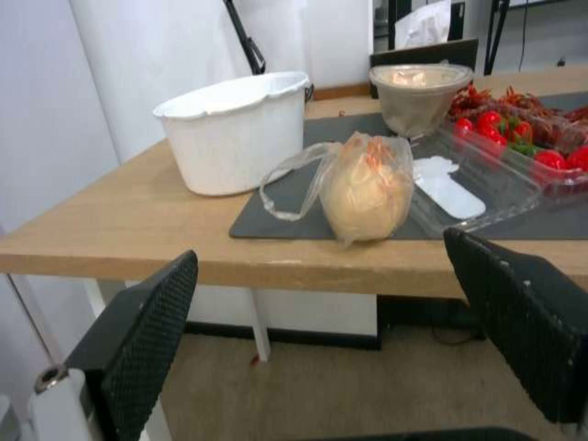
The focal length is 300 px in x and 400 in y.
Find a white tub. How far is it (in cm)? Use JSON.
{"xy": [236, 132], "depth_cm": 36.3}
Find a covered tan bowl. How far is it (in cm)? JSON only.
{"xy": [419, 95], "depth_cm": 38.8}
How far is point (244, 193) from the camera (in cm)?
40.8
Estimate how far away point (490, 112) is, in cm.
40.8
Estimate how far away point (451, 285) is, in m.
0.23
